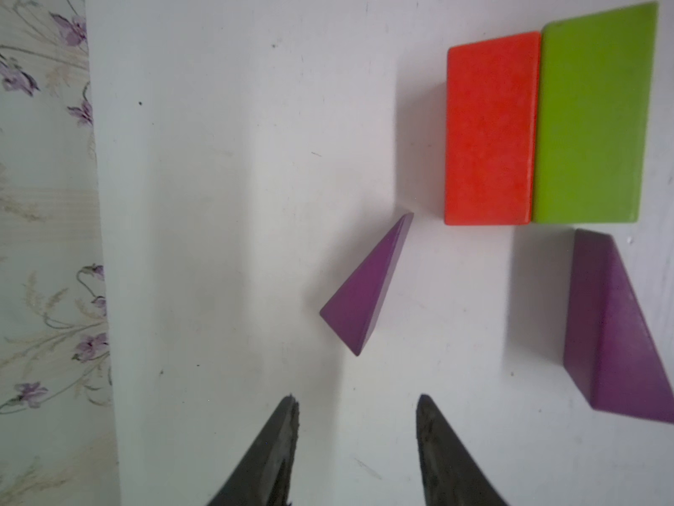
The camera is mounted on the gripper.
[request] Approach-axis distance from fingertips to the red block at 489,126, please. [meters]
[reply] 0.044 m or so.
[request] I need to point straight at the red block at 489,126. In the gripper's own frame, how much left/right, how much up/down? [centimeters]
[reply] You'd move 4.6 cm right and 7.9 cm up.
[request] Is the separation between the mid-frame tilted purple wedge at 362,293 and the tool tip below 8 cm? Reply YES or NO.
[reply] YES
